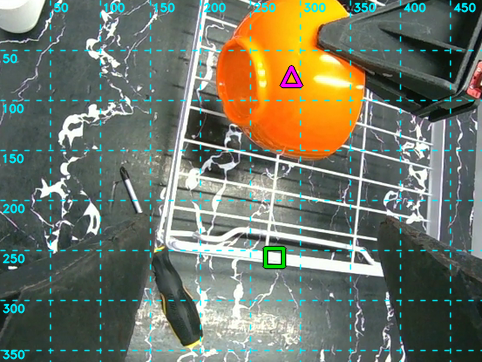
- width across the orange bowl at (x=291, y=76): 3.4 in
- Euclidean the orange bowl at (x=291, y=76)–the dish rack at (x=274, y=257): 7.5 in
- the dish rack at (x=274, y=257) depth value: 13.8 in
